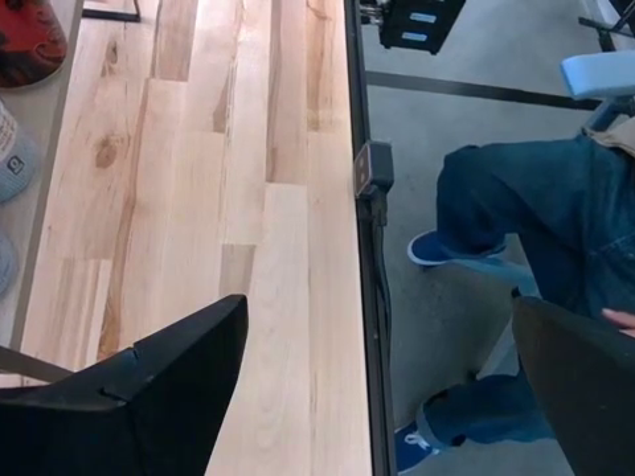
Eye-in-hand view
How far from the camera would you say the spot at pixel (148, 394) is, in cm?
about 6.5 cm
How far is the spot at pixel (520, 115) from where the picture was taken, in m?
about 1.680 m
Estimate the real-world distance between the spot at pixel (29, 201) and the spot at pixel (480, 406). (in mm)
about 863 mm
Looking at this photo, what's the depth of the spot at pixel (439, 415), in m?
about 0.976 m
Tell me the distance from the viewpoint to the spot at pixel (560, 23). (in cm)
about 195.9 cm
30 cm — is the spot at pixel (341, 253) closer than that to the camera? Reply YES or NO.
NO
